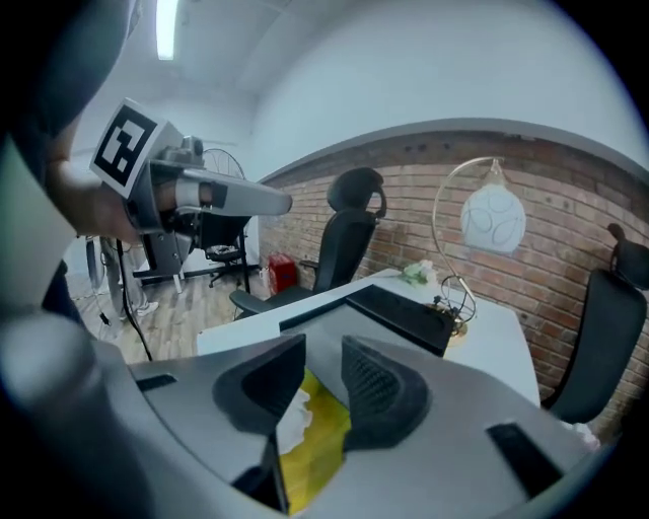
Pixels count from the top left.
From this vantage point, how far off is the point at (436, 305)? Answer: 14.3 inches
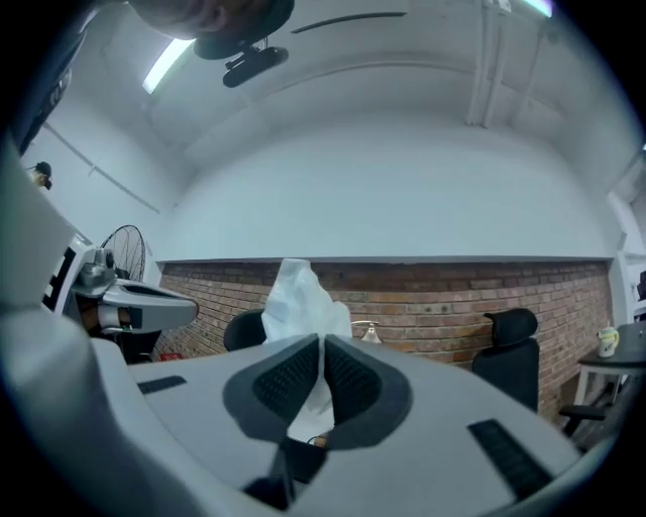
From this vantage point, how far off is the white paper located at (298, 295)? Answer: 5.0 inches
